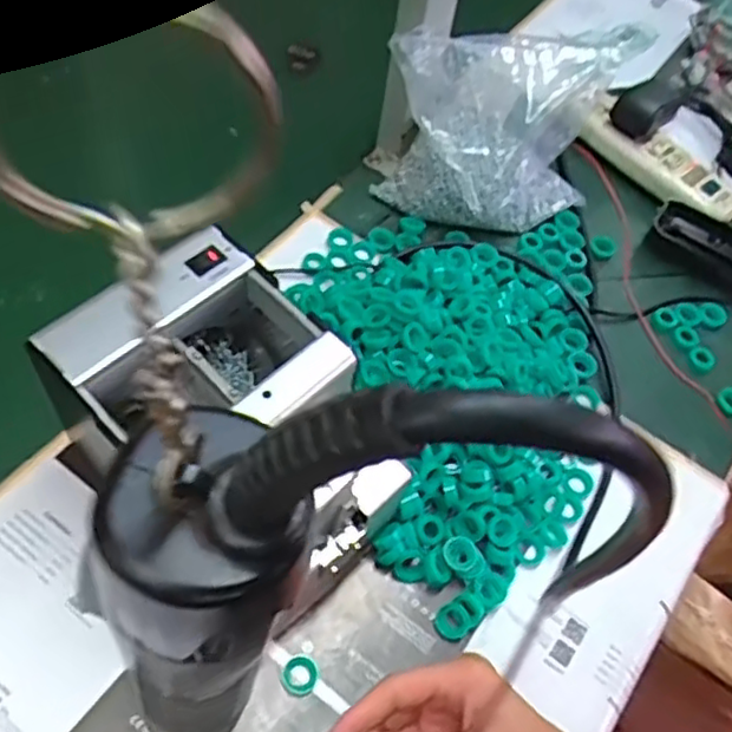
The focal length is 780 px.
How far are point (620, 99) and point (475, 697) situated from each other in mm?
523

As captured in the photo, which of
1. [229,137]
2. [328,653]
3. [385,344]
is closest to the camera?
[328,653]

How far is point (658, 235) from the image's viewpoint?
675 millimetres

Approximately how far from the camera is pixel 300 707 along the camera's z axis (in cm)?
46.7

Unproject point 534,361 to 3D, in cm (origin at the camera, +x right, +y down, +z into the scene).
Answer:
(12.6, -0.3, 58.0)

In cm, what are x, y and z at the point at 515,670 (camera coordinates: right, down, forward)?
(9.7, 19.7, 50.3)

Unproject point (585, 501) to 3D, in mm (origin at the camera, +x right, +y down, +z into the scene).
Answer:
(155, 95, 549)

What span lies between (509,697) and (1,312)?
46.1cm

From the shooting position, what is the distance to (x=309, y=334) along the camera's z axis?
0.433 m

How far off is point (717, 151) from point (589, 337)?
0.275 m

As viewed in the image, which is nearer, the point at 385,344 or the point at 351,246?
the point at 385,344

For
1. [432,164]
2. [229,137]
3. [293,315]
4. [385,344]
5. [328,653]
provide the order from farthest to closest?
[229,137] → [432,164] → [385,344] → [328,653] → [293,315]

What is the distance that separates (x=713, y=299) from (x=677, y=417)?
0.440ft

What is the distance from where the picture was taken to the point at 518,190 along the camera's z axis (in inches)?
25.38

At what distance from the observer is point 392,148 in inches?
26.77

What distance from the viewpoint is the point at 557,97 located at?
2.002 feet

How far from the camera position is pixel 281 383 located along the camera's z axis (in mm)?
409

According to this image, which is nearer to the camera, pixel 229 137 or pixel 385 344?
pixel 385 344

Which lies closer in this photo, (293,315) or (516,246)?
(293,315)

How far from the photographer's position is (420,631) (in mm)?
501

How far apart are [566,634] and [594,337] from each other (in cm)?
23.3

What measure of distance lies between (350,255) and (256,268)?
7.92 inches

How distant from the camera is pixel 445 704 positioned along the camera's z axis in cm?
42.9
